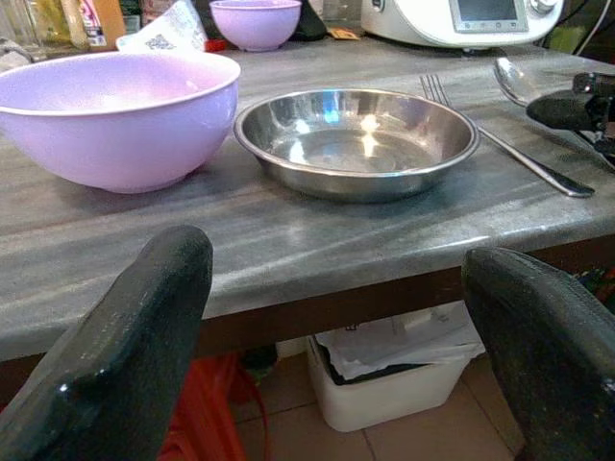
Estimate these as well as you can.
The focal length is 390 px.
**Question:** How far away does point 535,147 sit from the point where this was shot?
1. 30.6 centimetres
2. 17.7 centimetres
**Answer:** 1.

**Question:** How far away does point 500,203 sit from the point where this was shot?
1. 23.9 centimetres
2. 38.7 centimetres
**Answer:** 1.

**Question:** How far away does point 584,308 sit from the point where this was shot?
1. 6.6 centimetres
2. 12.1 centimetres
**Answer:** 1.

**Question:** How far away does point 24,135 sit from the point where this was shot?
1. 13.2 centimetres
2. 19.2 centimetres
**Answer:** 2.

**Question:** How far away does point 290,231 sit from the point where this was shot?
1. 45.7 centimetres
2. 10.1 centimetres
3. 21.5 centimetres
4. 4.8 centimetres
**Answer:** 3.

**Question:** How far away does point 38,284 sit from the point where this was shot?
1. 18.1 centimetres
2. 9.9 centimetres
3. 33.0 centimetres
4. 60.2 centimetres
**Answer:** 1.

